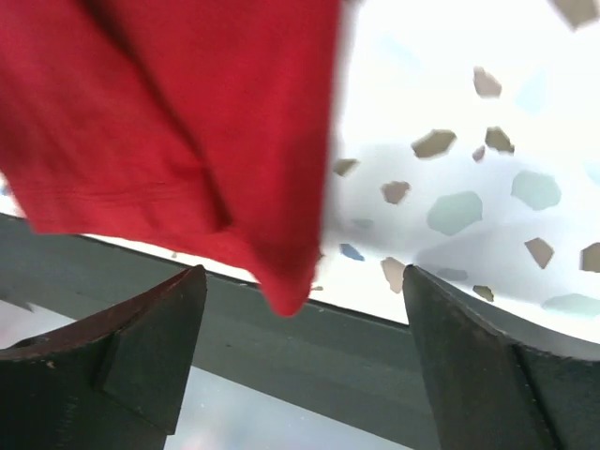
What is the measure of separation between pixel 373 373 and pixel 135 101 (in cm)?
17.9

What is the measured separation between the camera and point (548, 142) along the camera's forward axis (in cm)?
10.5

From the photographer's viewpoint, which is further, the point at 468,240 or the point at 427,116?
the point at 468,240

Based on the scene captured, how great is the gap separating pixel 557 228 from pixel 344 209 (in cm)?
7.3

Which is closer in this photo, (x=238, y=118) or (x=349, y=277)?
(x=238, y=118)

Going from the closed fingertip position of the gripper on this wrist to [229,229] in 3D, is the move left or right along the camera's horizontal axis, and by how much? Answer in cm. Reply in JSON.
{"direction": "left", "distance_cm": 3.4}

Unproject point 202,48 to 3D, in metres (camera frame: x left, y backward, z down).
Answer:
(0.036, -0.125, -0.062)

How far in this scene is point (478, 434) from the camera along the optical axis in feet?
0.28

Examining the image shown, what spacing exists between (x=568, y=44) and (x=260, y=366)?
0.760 feet

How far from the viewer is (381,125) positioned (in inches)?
4.77

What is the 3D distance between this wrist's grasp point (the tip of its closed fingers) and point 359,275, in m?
0.03

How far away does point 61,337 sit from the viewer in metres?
0.08

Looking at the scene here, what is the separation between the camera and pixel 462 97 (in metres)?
0.11

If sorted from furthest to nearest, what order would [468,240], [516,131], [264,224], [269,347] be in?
1. [269,347]
2. [264,224]
3. [468,240]
4. [516,131]

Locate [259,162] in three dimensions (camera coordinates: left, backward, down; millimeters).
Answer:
(19, -142, -26)

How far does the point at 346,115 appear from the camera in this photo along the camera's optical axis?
124mm

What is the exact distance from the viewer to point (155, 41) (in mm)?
130

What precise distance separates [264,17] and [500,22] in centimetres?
6.6

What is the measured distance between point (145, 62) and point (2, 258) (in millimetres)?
277

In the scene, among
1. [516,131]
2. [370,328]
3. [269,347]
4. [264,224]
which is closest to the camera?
[516,131]

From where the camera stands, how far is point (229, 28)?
0.385 ft

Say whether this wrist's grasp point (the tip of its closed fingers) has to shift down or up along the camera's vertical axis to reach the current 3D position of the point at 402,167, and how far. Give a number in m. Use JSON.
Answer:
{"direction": "up", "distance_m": 0.040}

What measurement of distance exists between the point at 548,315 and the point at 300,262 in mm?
101

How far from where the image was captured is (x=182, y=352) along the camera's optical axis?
0.399 feet

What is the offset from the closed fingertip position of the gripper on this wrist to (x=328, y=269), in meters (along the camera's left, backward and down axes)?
(-0.011, -0.023, 0.000)

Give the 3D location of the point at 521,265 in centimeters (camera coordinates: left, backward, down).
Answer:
(-7.8, -13.3, 1.3)
